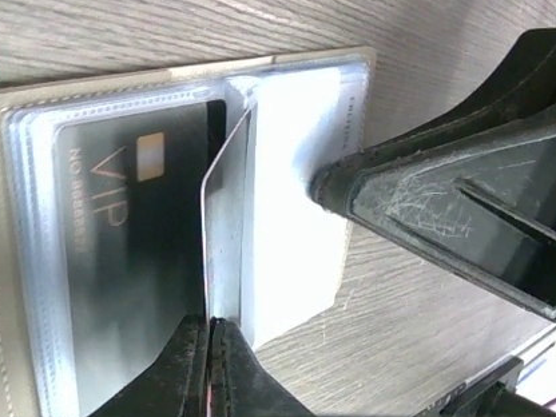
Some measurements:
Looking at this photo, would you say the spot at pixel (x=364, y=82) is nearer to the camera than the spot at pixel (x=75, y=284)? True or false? False
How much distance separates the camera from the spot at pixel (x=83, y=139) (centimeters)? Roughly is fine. 12 cm
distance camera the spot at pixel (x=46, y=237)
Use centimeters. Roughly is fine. 12 cm
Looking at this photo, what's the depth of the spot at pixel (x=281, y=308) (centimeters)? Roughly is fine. 21 cm
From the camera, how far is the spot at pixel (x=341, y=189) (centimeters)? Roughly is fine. 19 cm
